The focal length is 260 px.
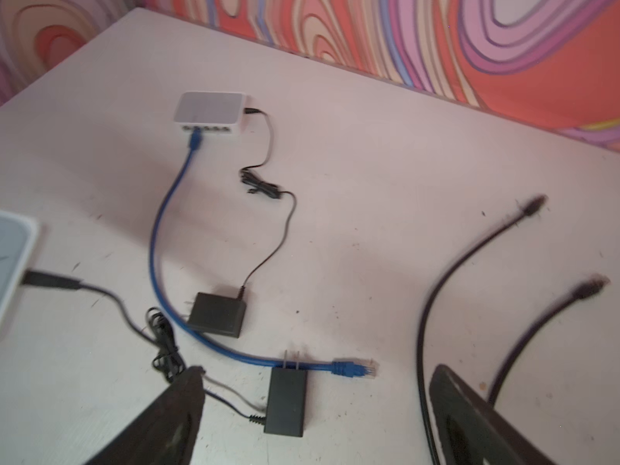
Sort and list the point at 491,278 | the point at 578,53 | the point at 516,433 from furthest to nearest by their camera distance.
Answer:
the point at 578,53 > the point at 491,278 > the point at 516,433

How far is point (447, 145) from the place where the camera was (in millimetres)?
394

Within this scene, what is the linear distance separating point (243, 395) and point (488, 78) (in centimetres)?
54.6

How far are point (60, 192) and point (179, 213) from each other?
17.7cm

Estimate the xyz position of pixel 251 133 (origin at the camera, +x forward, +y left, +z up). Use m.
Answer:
(0.408, 0.092, 0.145)

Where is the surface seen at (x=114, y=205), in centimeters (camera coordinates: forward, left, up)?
(35.3, 26.2, 3.4)

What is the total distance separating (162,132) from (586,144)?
653 mm

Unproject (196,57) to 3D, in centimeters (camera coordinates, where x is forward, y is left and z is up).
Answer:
(49.4, 21.4, 30.9)

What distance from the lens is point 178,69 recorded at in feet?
1.575

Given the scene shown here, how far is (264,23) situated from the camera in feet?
1.688

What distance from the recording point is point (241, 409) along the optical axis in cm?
25.2

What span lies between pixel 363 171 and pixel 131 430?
355mm

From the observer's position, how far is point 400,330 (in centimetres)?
28.0

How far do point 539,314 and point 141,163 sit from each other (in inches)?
21.26

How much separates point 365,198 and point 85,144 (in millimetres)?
428

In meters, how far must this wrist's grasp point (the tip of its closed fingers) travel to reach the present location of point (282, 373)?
0.167

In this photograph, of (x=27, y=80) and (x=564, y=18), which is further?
(x=27, y=80)

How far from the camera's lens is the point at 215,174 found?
373 millimetres

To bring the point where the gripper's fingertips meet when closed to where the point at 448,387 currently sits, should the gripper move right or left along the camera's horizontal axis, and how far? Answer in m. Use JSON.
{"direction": "right", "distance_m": 0.044}

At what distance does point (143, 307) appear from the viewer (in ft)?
0.967

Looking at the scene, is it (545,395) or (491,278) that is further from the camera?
(491,278)

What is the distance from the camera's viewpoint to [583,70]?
36.1cm

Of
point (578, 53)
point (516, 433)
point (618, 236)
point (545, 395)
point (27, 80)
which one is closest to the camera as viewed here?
point (516, 433)

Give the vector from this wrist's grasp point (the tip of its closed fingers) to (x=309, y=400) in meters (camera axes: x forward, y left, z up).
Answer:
(0.160, 0.000, -0.103)

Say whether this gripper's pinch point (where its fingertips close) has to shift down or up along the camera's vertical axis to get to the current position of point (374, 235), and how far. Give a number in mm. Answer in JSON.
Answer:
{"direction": "up", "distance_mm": 47}

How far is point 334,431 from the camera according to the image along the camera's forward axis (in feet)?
0.797

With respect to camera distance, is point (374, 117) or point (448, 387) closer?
point (448, 387)
